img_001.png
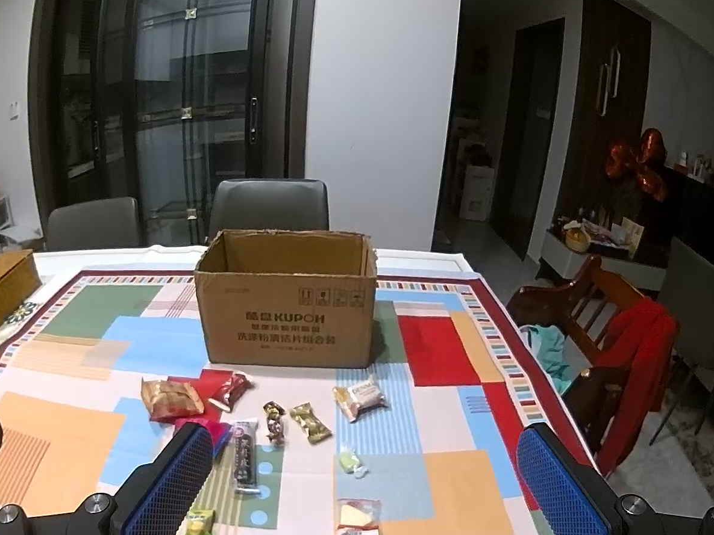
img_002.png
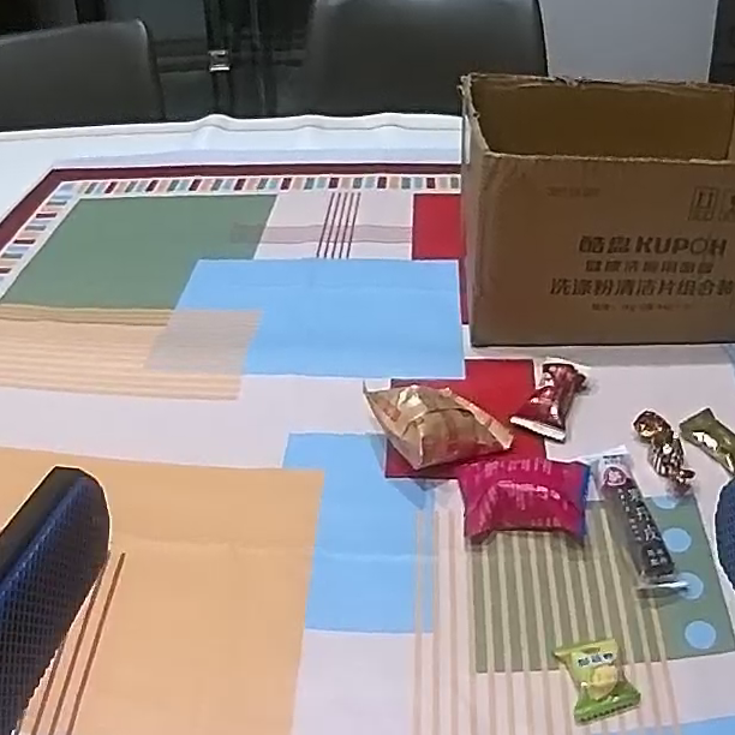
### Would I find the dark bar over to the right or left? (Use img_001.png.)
Left

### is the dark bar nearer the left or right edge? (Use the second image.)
Right

